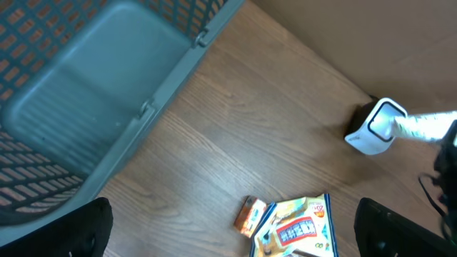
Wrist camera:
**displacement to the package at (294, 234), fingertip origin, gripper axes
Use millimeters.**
134 millimetres to the right, 336 millimetres down, 264 millimetres forward.

